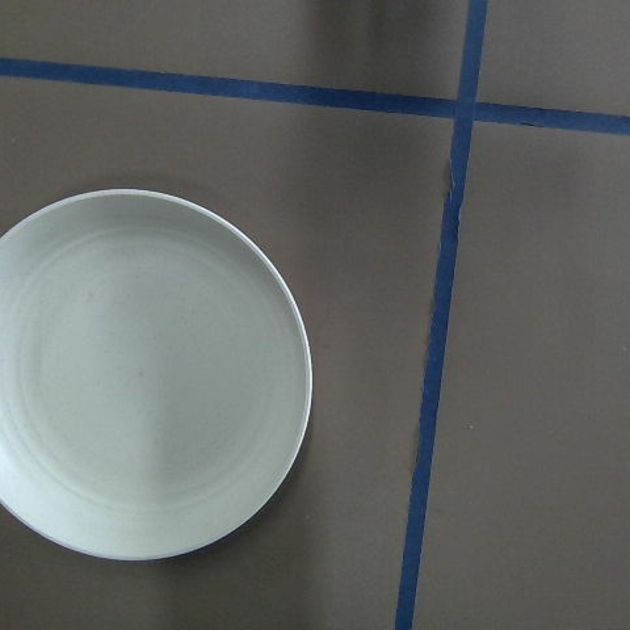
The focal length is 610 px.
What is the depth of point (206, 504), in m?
0.35
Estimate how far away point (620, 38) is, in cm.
32.8
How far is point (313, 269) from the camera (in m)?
0.35
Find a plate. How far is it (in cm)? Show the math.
Position in the image: (129, 364)
Edges: (129, 190), (129, 558)
Span in the image = 558 - 190 = 368 px
Real span ~ 20.8 cm
Depth = focal length * real span / span in the image = 610 * 20.8 / 368 = 34.5 cm
